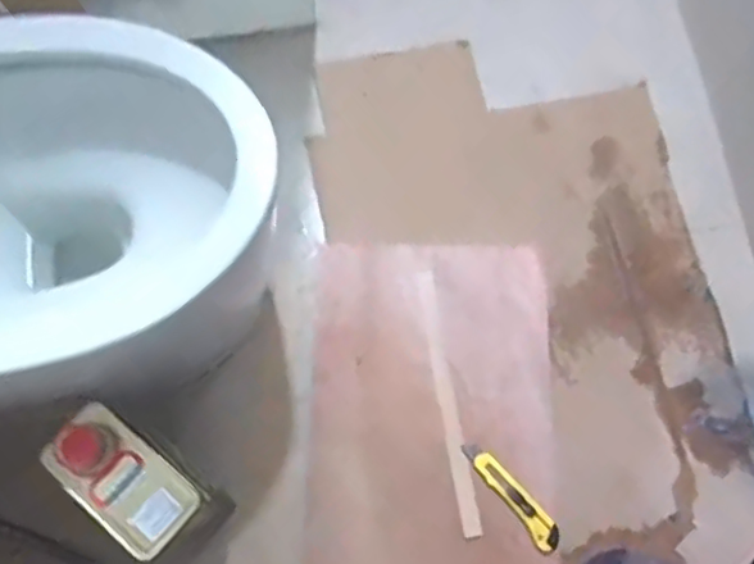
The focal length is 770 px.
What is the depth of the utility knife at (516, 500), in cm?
99.3
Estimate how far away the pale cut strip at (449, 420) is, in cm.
101.7
